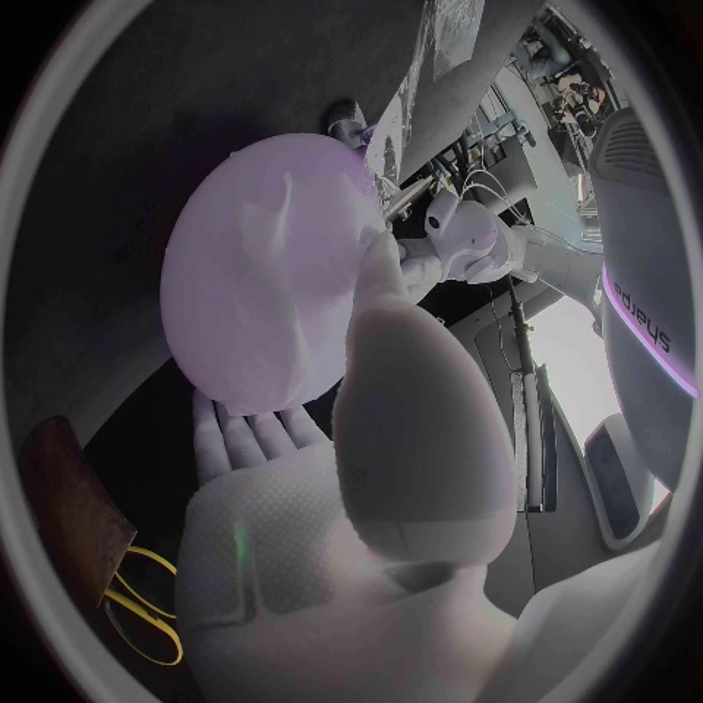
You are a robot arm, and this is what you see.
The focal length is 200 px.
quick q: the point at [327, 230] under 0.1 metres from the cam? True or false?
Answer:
true
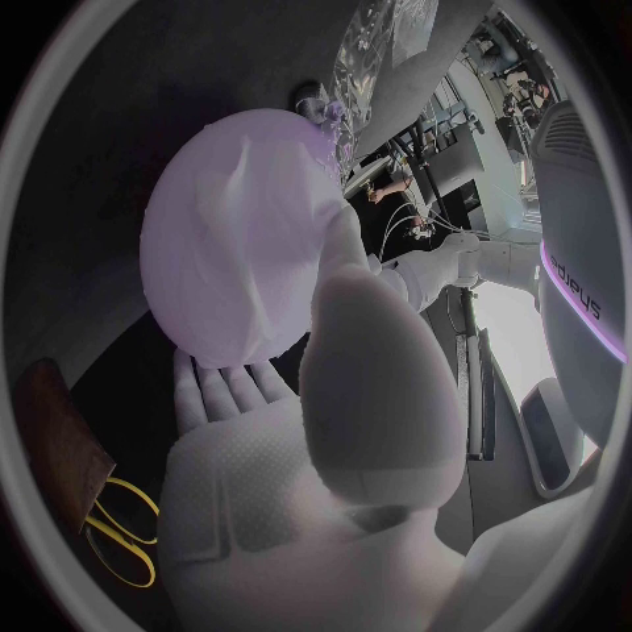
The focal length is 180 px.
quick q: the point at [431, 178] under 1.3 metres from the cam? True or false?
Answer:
true
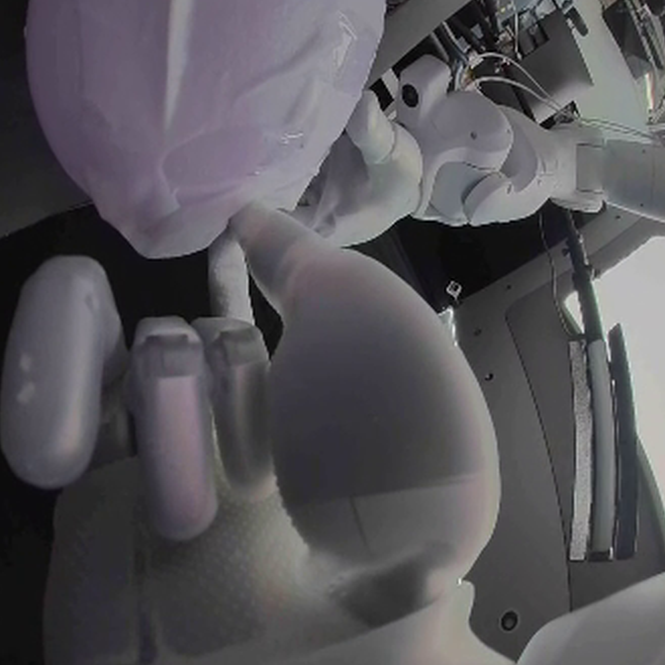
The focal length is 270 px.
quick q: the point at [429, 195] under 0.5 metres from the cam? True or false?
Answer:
true
